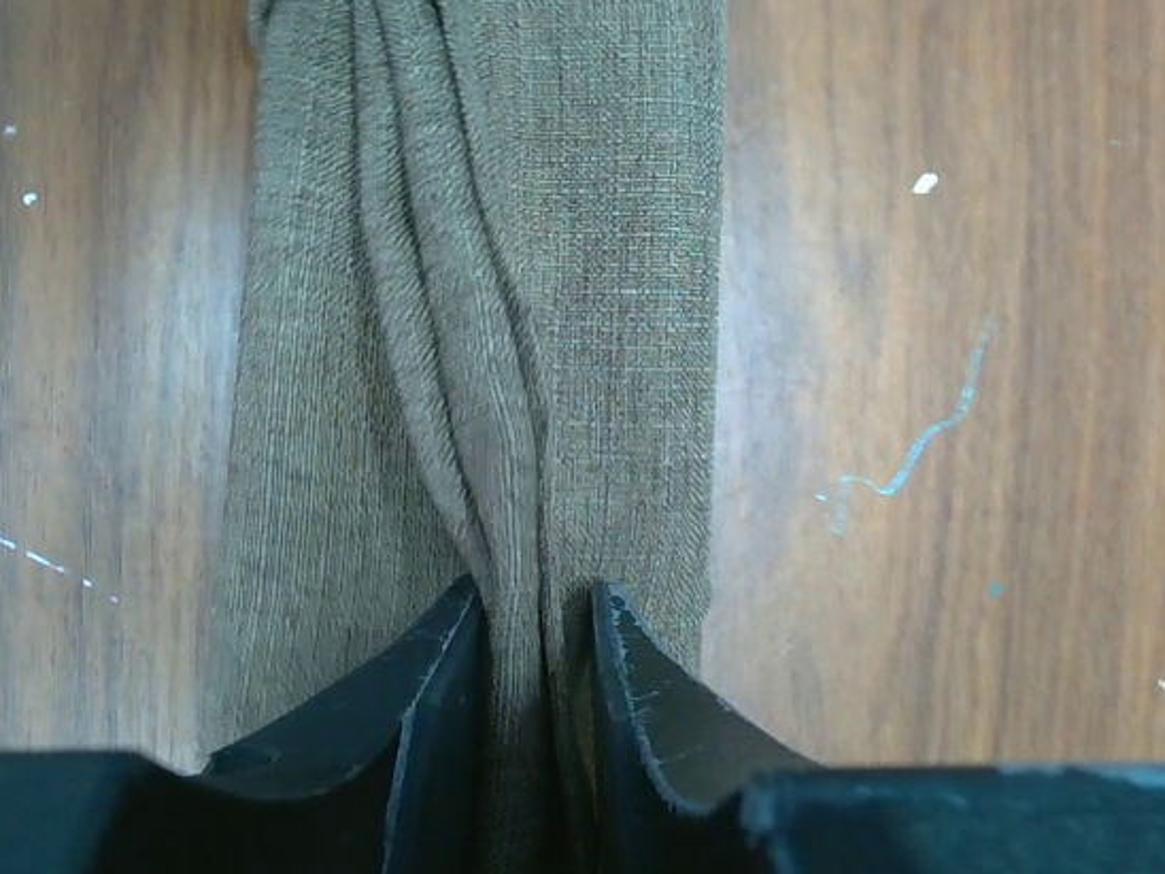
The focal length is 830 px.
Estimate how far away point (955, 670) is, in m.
0.184
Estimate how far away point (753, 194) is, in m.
0.171
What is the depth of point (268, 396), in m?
0.142
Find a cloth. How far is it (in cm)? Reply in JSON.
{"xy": [477, 390], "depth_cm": 14.0}
